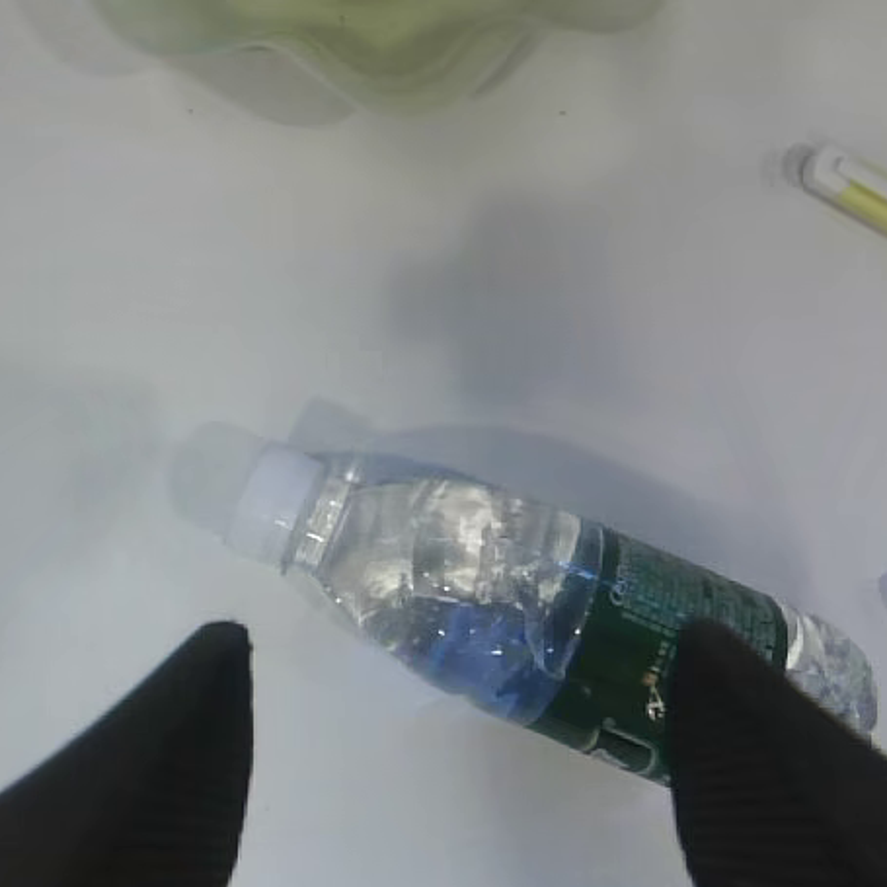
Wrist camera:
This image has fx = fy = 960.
In its own frame, the gripper should go toward the yellow pen at <837, 176> by 4.9 in right and 1.5 in up.
Moving straight along its axis, the tool tip reaches the level of the bottle at <515, 603> after 4.6 in.
With respect to the gripper tips, the lateral displacement of the bottle at <515, 603> is 0.6 in right.
